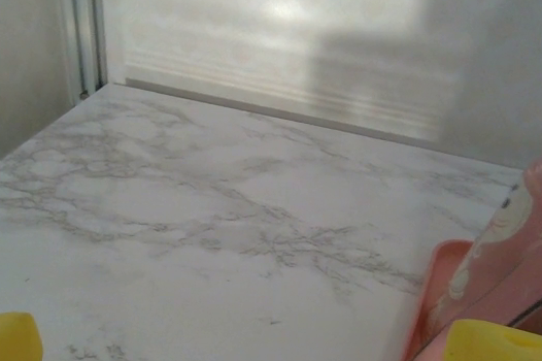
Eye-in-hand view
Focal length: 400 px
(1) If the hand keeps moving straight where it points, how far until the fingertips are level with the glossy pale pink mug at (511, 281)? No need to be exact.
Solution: around 6 cm
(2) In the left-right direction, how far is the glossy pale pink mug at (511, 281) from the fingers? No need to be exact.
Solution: 11 cm right
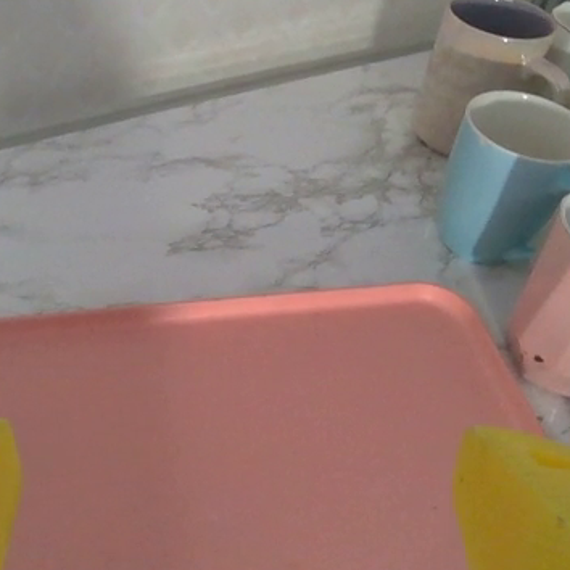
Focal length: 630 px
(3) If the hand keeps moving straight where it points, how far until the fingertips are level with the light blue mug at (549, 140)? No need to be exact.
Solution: around 35 cm
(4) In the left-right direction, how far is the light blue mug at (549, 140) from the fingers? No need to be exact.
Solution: 21 cm right
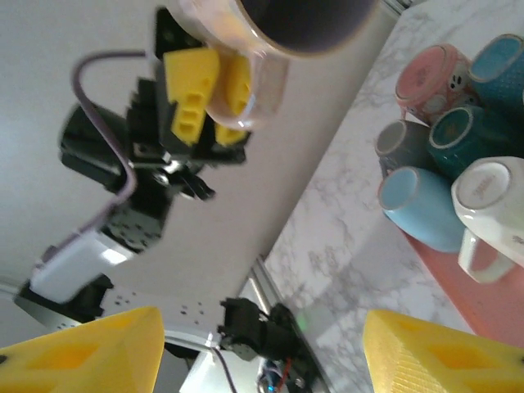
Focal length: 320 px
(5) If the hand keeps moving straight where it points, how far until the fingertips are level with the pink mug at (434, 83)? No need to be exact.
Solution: around 33 cm
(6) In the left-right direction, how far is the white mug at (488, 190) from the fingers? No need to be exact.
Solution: 19 cm right
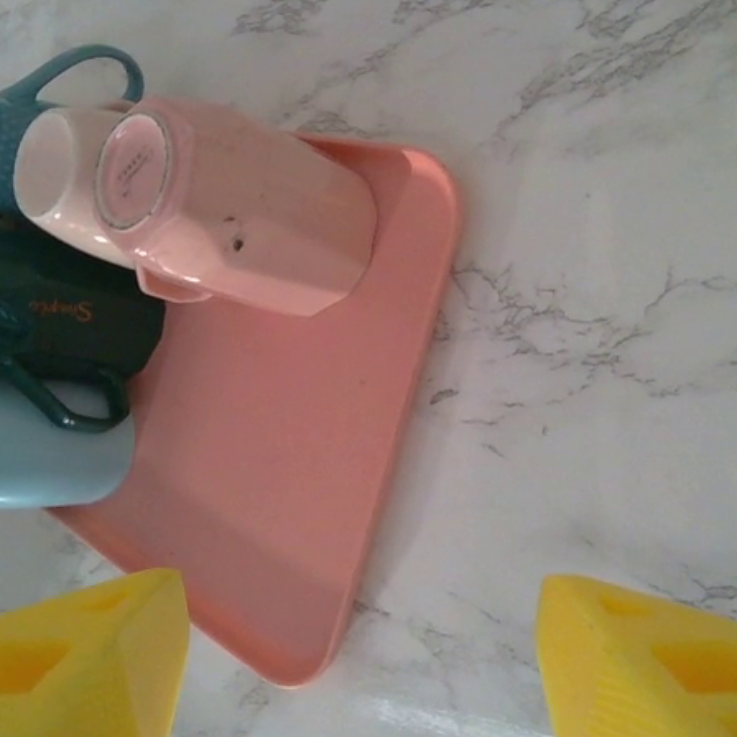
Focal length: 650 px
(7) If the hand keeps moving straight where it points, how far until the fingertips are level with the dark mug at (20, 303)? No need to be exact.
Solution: around 24 cm
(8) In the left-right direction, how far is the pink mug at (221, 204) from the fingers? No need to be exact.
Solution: 5 cm left
